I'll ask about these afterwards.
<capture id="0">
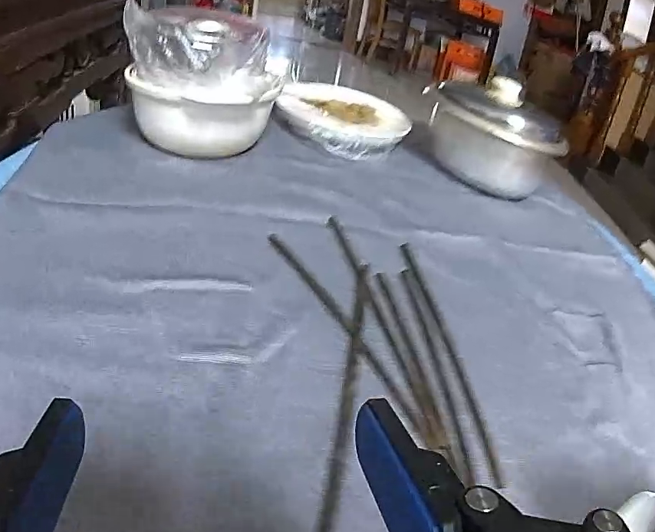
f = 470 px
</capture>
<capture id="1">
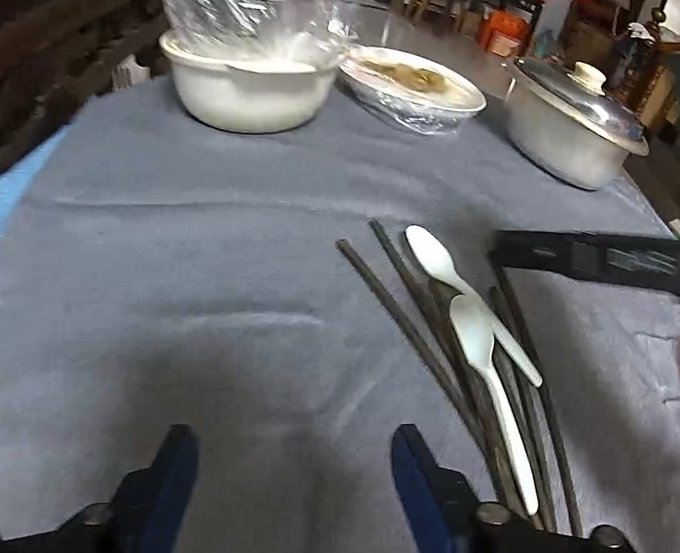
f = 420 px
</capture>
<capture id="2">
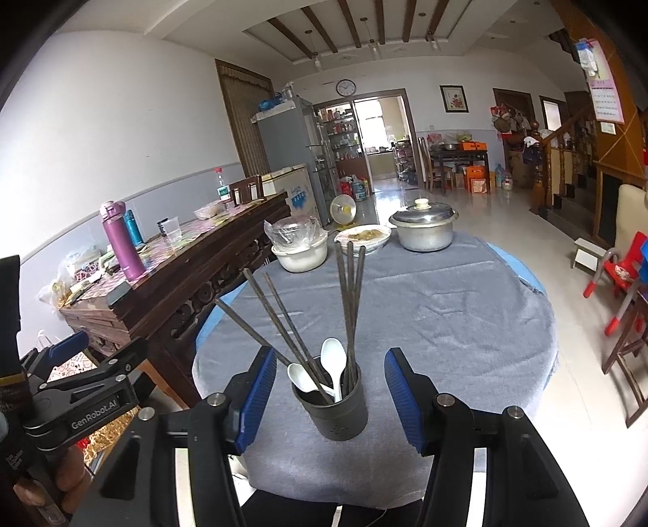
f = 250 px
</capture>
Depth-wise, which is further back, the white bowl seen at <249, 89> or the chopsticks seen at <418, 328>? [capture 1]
The white bowl lies farther out.
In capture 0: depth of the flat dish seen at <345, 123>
It's 65 centimetres away.
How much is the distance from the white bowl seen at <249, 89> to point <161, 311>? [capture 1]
I'd say 24 centimetres.
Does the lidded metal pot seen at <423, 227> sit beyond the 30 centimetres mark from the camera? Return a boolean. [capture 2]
true
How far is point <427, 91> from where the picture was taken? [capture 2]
Close to 329 centimetres.
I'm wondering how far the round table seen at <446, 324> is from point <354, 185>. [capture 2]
They're about 430 centimetres apart.
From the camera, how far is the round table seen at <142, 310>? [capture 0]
Around 31 centimetres.
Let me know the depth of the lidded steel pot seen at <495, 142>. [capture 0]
I'd say 57 centimetres.
